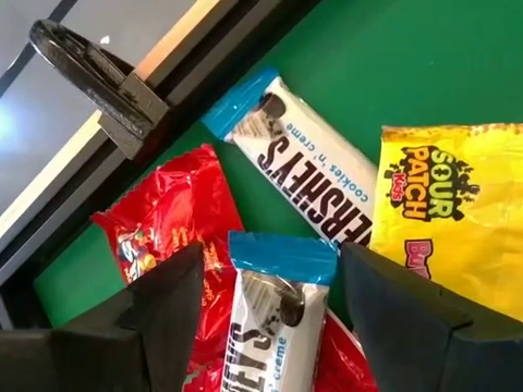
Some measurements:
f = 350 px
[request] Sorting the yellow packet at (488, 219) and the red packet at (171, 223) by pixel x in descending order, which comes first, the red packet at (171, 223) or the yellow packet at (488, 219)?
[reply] the yellow packet
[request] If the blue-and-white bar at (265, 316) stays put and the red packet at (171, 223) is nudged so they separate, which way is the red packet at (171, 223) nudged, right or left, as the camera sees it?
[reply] left
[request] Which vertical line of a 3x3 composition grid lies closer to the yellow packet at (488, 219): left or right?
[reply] right
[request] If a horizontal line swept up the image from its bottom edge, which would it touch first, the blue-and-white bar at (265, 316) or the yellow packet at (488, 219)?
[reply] the blue-and-white bar
